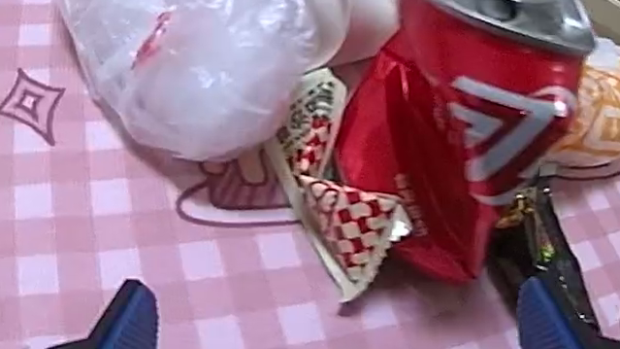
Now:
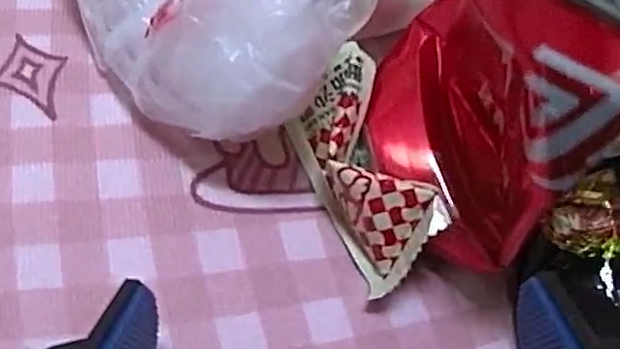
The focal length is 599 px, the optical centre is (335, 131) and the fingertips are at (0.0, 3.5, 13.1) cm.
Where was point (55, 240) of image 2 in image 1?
[53, 252]
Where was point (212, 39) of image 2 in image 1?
[188, 69]
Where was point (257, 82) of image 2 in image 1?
[229, 106]
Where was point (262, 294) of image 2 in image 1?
[240, 299]
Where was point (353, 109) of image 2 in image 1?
[324, 129]
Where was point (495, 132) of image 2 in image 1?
[449, 151]
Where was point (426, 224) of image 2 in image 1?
[389, 231]
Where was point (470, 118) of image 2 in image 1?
[430, 138]
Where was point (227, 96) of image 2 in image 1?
[203, 120]
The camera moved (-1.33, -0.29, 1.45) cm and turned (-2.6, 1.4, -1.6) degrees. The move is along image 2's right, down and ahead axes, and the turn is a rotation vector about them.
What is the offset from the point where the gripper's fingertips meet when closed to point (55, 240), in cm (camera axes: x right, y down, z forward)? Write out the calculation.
In image 1: (53, 252)
Lens distortion: large, but it mostly cancels out here
Without the rotation = (53, 252) rotated by (2.6, -1.4, 1.6) degrees = (34, 217)
Shift in y = 217 - 240 = -23 px
Pixels from centre = 217 - 131 = 86 px
Depth = (focal length * move down - pixels from centre * move ahead) / shift = (599 * (-0.29) - 86 * 1.45) / (-23) = (-173.71 - 124.7) / (-23) = -298.41 / (-23) = 13.0 cm
Right of the camera ~ -6.7 cm
Down from the camera ~ 2.6 cm
From the fingertips = (right, down, depth) - fingertips = (-6.7, 2.6, 13.0) - (0.0, 3.5, 13.1) = (-6.7, -0.9, -0.1) cm
Between the fingers? no
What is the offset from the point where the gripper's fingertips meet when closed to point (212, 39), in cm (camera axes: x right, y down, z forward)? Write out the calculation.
In image 1: (188, 69)
Lens distortion: small
Without the rotation = (188, 69) rotated by (2.6, -1.4, 1.6) degrees = (174, 37)
Shift in x = 174 - 212 = -38 px
Pixels from centre = 174 - 335 = -161 px
Depth = (focal length * move right - pixels from centre * move ahead) / shift = (599 * (-1.33) - (-161) * 1.45) / (-38) = (-796.67 - (-233.45)) / (-38) = -563.22 / (-38) = 14.8 cm
Right of the camera = (x - centre x) * depth / focal length = (212 - 335) * 14.8 / 599 = -3.0 cm
Down from the camera = (y - centre y) * depth / focal length = (39 - 131) * 14.8 / 599 = -2.3 cm
From the fingertips = (right, down, depth) - fingertips = (-3.0, -2.3, 14.8) - (0.0, 3.5, 13.1) = (-3.0, -5.8, 1.7) cm
Between the fingers? no
